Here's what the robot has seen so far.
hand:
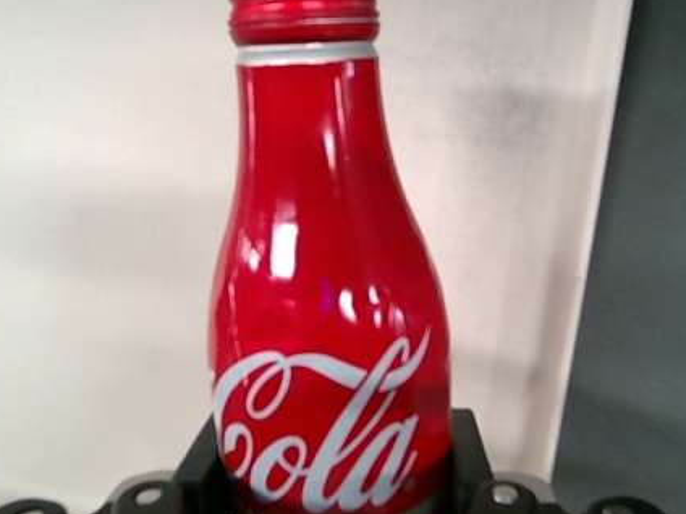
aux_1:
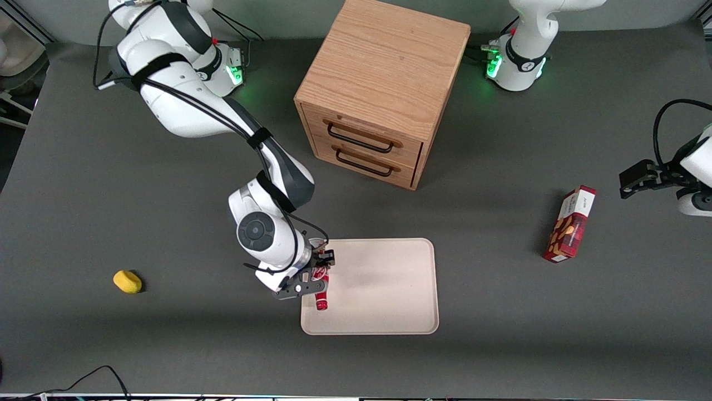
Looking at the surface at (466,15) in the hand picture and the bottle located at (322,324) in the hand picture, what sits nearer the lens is the bottle located at (322,324) in the hand picture.
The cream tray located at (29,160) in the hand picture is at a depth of 26.0 cm.
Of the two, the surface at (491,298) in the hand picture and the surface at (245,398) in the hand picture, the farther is the surface at (491,298) in the hand picture.
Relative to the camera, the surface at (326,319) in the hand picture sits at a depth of 10.2 cm.
